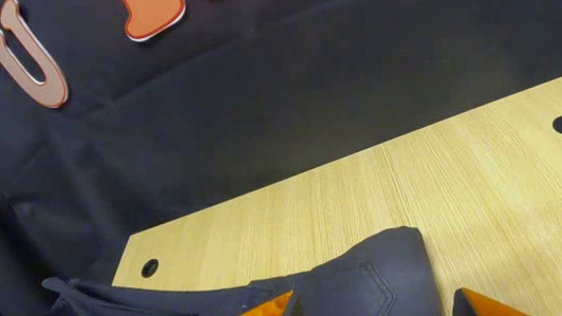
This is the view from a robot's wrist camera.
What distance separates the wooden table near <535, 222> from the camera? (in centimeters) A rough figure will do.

33 cm.

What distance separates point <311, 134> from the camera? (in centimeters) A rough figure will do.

62 cm.

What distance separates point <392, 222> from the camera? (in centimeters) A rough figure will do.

46 cm.

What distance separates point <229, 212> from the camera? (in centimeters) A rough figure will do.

71 cm.

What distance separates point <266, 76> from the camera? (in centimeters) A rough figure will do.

54 cm.

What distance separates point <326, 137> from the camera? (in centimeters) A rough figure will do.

62 cm.

